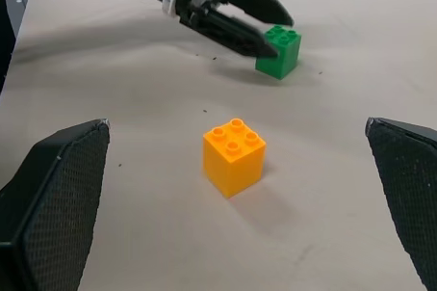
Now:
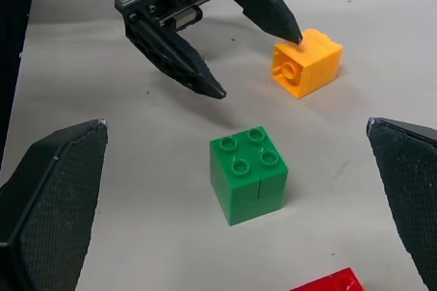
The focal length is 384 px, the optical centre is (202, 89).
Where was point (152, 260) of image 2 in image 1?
out of view
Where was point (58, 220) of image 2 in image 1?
on the gripper
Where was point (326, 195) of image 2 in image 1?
[299, 270]
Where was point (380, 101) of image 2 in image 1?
[351, 173]
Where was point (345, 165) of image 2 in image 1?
[317, 239]
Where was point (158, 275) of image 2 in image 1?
out of view
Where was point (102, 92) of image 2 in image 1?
hidden
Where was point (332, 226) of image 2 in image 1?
out of view
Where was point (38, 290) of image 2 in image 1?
on the gripper
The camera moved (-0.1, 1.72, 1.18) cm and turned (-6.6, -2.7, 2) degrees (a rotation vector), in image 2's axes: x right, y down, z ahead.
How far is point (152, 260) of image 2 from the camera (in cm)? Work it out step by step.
In image 1: out of view, so can't triangulate
Depth ≈ 19.4 cm
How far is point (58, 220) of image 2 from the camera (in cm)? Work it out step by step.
In image 1: it moves with the camera, so can't triangulate
Depth ≈ 7.0 cm
